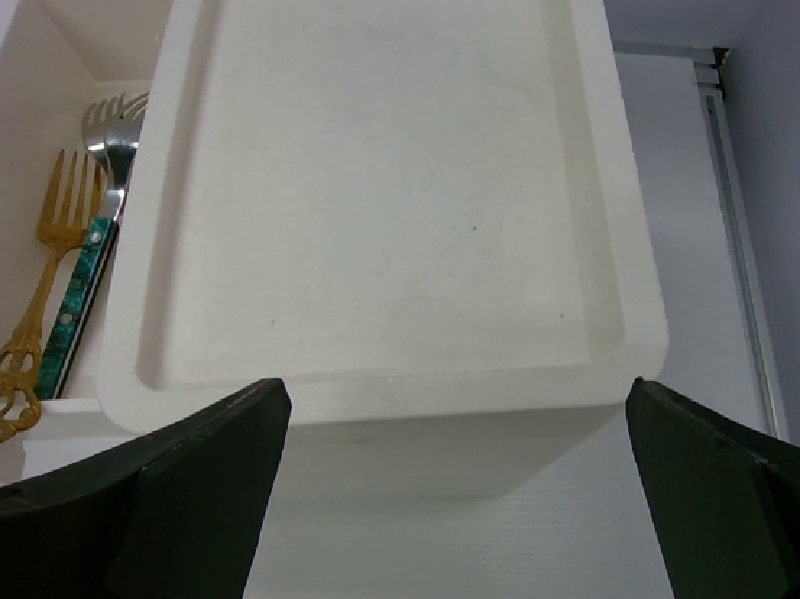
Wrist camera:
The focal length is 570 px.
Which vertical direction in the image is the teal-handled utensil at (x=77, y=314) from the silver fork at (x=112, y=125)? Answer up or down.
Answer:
Down
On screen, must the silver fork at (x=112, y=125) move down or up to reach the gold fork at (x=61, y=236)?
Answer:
Down
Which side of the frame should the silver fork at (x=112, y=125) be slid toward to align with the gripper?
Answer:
Right
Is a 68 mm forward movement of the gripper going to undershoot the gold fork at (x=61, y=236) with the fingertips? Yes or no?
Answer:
Yes
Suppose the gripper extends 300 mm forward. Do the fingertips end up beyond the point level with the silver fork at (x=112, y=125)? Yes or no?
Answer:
Yes
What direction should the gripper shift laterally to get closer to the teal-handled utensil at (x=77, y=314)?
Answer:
Left
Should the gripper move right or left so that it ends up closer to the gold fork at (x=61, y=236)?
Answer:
Left
